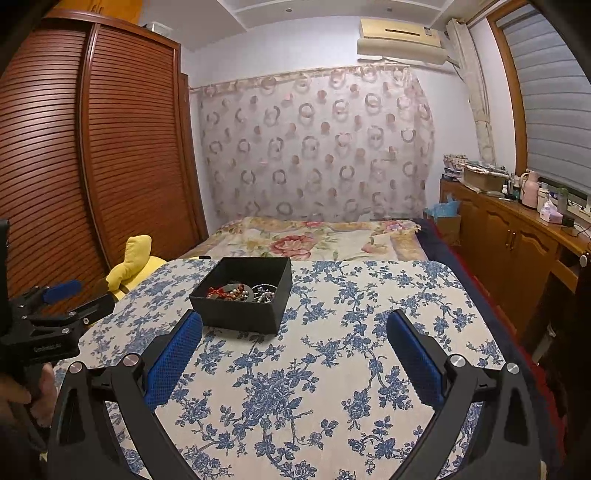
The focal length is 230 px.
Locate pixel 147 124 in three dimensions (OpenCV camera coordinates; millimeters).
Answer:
(-778, -660, 883)

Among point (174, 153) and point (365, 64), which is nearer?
point (174, 153)

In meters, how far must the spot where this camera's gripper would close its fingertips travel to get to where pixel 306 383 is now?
0.15

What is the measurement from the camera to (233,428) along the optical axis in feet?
0.56

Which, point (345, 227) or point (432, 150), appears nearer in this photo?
point (345, 227)

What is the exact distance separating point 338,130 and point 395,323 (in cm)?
213.6

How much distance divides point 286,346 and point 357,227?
1.24 meters

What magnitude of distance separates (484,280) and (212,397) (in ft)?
5.68

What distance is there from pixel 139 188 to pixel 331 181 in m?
1.66

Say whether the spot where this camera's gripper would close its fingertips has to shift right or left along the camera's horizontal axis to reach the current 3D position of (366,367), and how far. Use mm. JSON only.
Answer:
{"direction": "right", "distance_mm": 84}

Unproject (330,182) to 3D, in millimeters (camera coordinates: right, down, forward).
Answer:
(340, -632, 2089)

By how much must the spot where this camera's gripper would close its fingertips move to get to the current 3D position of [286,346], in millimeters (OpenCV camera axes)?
(-11, 90, 148)

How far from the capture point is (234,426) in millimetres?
174

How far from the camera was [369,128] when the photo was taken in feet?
5.92

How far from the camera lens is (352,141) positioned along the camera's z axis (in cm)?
189.4

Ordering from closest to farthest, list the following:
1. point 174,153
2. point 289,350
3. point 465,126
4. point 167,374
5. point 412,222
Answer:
point 167,374
point 289,350
point 174,153
point 412,222
point 465,126

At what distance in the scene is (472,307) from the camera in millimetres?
278

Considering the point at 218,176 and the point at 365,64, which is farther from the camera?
the point at 218,176

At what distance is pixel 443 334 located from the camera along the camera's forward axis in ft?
0.82

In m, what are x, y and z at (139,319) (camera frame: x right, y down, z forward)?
(-0.283, 0.129, 0.333)

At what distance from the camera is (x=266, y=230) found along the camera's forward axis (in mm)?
1488

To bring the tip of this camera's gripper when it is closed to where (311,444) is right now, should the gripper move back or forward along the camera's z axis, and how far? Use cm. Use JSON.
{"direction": "forward", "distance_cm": 2.4}

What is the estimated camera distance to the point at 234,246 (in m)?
1.27

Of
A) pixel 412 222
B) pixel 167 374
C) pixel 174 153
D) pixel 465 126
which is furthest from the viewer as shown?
pixel 465 126

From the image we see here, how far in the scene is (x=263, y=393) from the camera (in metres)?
0.21

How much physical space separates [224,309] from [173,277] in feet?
0.84

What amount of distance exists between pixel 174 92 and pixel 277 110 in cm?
109.1
